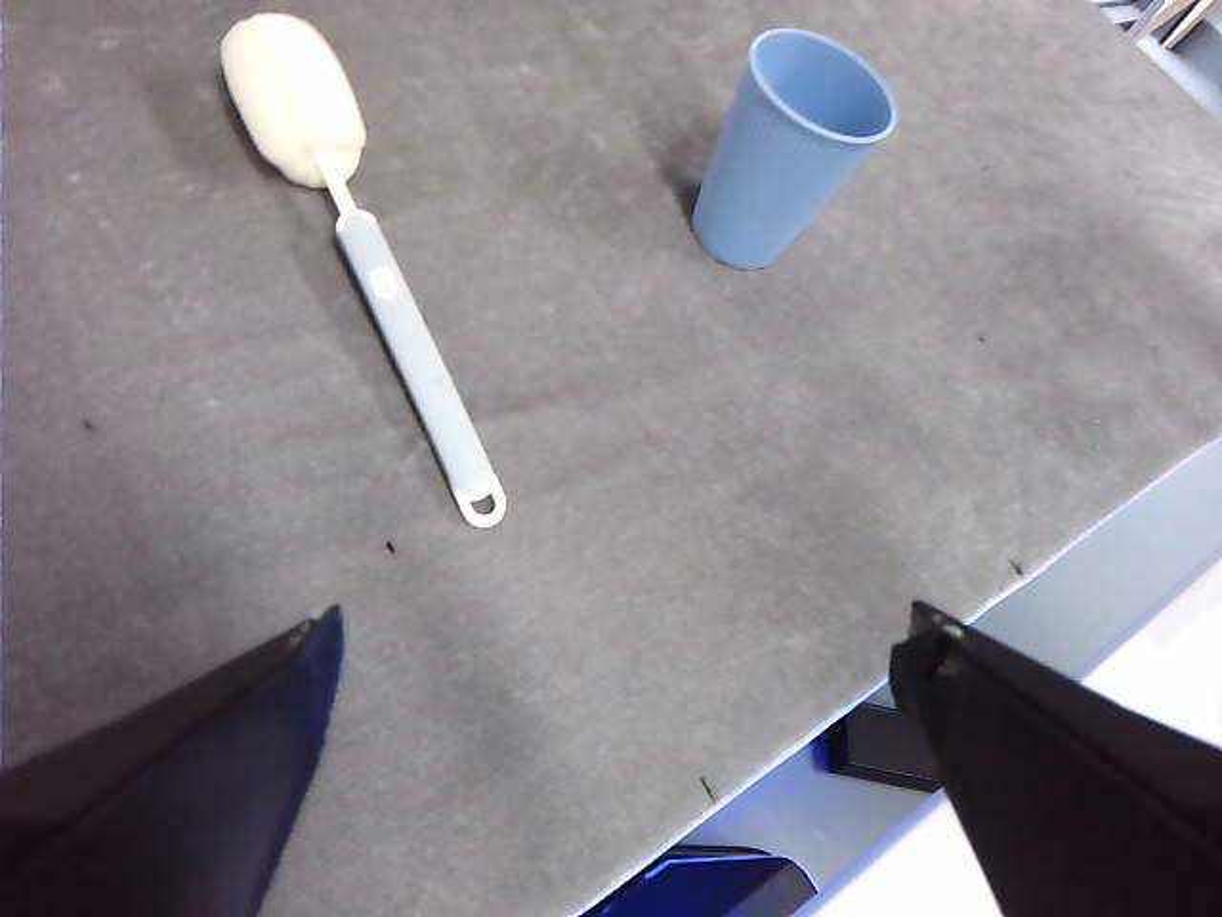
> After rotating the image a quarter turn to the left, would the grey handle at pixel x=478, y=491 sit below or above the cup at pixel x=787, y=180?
Below
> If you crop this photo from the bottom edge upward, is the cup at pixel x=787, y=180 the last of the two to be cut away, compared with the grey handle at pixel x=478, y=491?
Yes
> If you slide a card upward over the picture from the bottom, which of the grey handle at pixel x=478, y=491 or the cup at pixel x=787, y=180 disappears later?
The cup
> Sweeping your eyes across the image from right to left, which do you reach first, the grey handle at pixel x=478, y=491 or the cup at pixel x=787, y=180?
The cup
